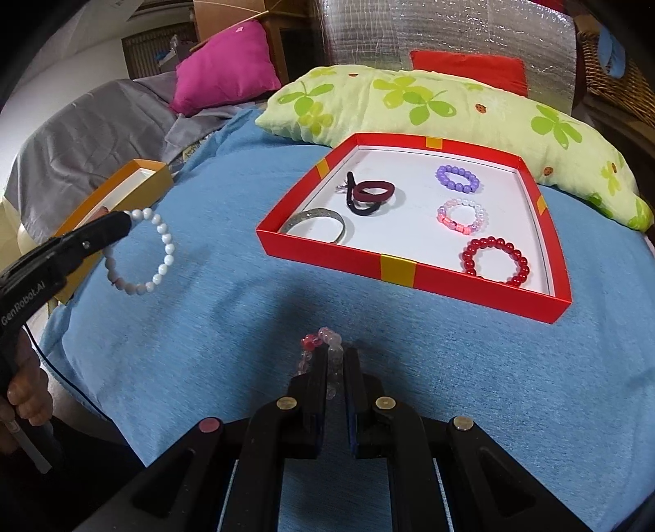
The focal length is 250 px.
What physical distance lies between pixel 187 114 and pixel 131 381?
81.6 cm

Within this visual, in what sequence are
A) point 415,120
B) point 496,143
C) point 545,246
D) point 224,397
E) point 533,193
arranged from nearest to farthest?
point 224,397
point 545,246
point 533,193
point 496,143
point 415,120

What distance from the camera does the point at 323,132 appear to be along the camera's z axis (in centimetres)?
37.5

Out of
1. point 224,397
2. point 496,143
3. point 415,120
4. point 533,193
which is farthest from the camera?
point 415,120

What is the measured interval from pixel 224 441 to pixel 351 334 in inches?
4.51

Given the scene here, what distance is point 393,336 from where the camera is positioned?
16.1 cm

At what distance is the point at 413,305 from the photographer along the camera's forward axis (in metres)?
0.17

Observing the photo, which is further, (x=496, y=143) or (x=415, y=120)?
(x=415, y=120)

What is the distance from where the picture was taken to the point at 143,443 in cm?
13.1

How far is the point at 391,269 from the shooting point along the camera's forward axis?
0.18m

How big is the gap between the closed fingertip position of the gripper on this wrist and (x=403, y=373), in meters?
0.05

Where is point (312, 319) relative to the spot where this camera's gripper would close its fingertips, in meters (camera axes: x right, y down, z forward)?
(-0.014, -0.014, 0.049)

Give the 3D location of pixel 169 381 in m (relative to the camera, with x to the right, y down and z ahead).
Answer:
(-0.130, 0.075, 0.161)

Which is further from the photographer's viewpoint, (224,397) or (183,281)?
(183,281)

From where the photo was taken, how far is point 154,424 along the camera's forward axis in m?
0.14

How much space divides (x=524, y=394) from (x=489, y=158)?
0.33m

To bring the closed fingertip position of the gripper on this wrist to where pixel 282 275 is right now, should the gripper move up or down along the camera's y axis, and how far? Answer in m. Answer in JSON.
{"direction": "up", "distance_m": 0.047}

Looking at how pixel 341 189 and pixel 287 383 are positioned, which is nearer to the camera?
pixel 287 383

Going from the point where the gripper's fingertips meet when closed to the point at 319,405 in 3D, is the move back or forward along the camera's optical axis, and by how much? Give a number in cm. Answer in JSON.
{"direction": "back", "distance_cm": 5.2}

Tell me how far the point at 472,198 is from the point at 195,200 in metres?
0.40

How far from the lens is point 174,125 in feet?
1.65

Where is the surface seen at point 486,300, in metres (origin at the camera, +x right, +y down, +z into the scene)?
(0.112, 0.009, 0.156)

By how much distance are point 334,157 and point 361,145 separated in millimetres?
82

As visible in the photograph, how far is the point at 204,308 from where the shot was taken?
0.20m

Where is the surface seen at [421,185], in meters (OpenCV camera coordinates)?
(0.105, -0.121, 0.265)

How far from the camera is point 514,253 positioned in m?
0.18

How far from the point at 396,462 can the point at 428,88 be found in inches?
18.52
